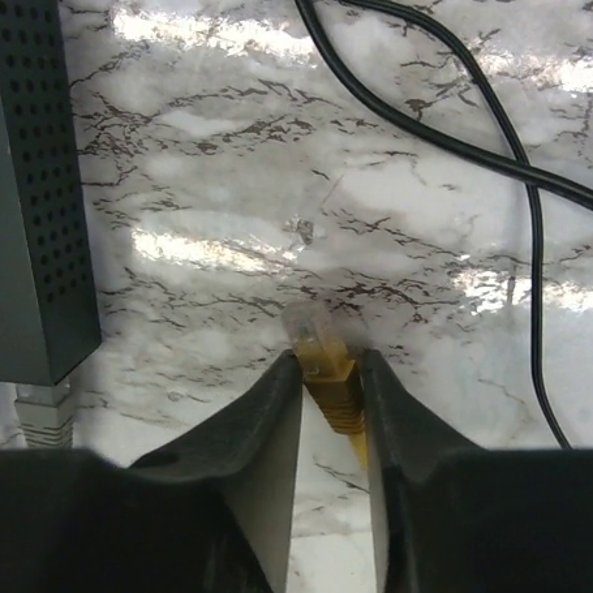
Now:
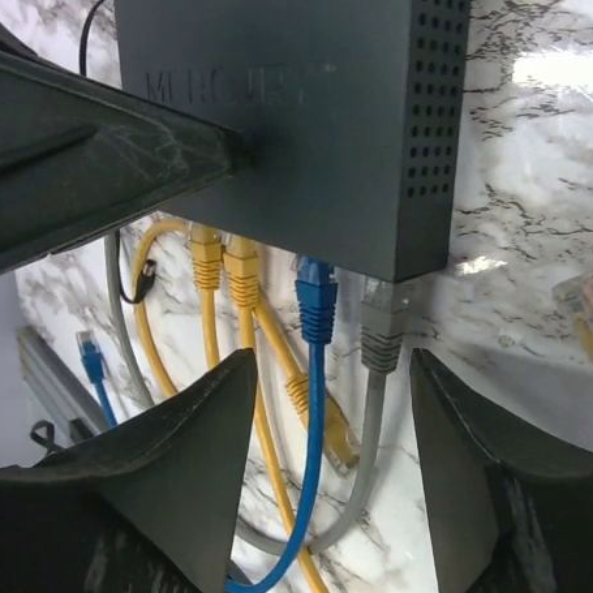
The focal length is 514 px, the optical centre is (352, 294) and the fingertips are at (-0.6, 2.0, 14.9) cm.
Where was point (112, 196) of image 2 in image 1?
out of view
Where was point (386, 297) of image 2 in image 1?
[45, 394]
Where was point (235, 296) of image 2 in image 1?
out of view
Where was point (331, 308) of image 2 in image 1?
out of view
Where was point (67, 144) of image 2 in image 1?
out of view
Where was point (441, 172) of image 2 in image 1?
[76, 265]
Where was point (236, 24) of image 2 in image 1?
out of view
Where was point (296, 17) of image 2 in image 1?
out of view
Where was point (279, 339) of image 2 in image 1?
out of view
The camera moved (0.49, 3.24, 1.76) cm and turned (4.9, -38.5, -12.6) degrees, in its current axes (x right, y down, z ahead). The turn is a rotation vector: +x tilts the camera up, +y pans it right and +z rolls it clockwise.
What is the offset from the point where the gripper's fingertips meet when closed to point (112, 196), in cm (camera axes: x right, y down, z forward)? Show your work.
Same point in image 1: out of view, so can't triangulate
Depth by eye: about 13.7 cm
Right of the camera = (x - centre x) * depth / focal length = (112 - 352) * 13.7 / 514 = -6.4 cm
Down from the camera = (y - centre y) * depth / focal length = (196 - 294) * 13.7 / 514 = -2.6 cm
From the fingertips = (right, down, depth) - fingertips = (-6.4, -2.6, 13.7) - (-0.6, 2.0, 14.9) = (-5.8, -4.6, -1.2) cm
Would the fingertips close on that exact spot? no
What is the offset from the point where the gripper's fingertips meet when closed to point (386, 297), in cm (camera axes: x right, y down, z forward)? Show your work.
Same point in image 1: (45, 394)
Lens distortion: small
Without the rotation = (45, 394) rotated by (-4.9, 38.5, 12.6) degrees = (401, 399)
Disparity in y = 399 - 297 = 102 px
Pixels from centre = 399 - 294 = 105 px
Depth = (focal length * move down - pixels from centre * move ahead) / disparity = (514 * 3.24 - 105 * 1.76) / 102 = (1665.36 - 184.8) / 102 = 1480.56 / 102 = 14.5 cm
Right of the camera = (x - centre x) * depth / focal length = (386 - 352) * 14.5 / 514 = 1.0 cm
Down from the camera = (y - centre y) * depth / focal length = (297 - 294) * 14.5 / 514 = 0.1 cm
From the fingertips = (right, down, depth) - fingertips = (1.0, 0.1, 14.5) - (-0.6, 2.0, 14.9) = (1.6, -1.9, -0.4) cm
Would the fingertips close on that exact spot? maybe
